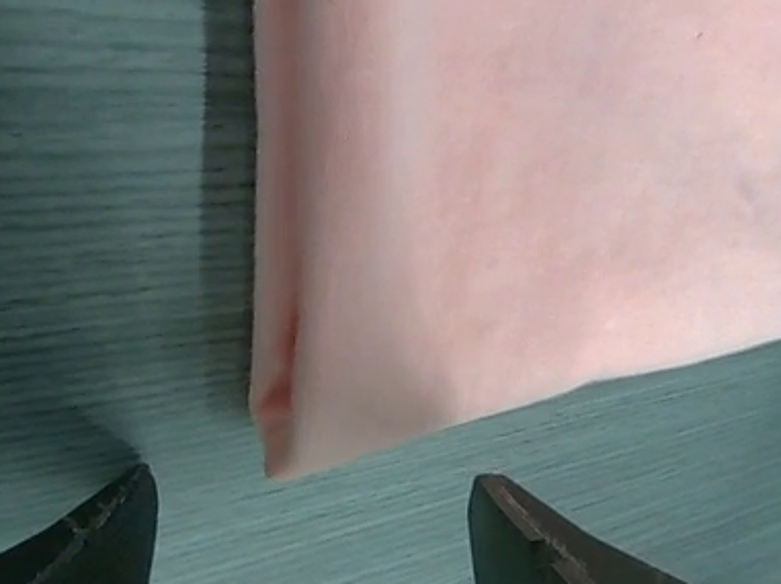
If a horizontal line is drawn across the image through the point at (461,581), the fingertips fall above it.
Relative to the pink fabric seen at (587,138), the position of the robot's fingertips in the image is lower.
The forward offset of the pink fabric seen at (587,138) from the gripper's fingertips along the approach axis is 5.5 centimetres.
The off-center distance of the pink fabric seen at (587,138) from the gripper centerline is 5.3 centimetres right.
